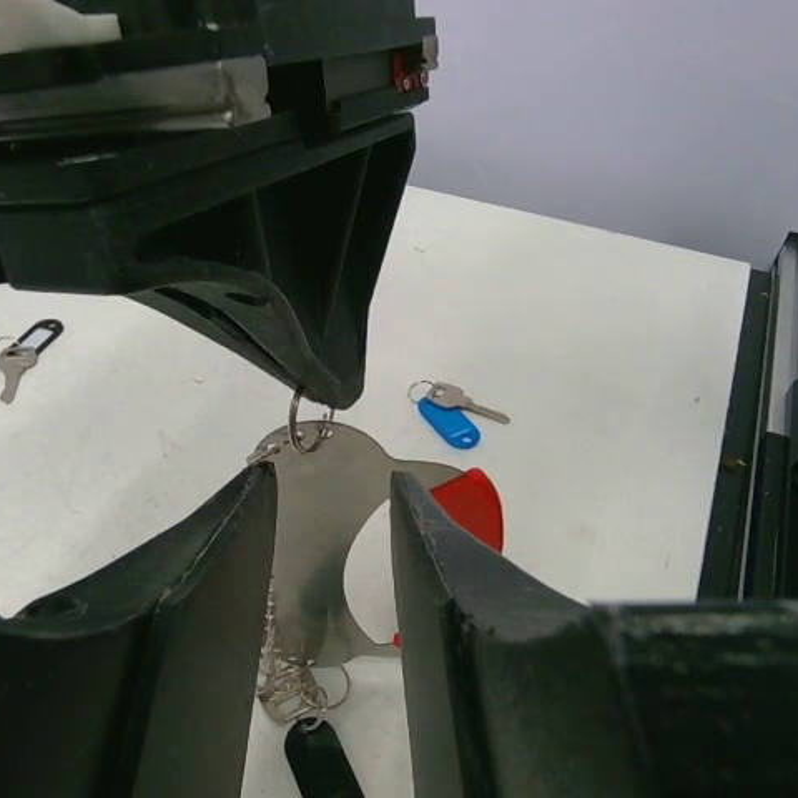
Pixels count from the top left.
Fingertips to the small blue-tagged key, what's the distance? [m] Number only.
0.260
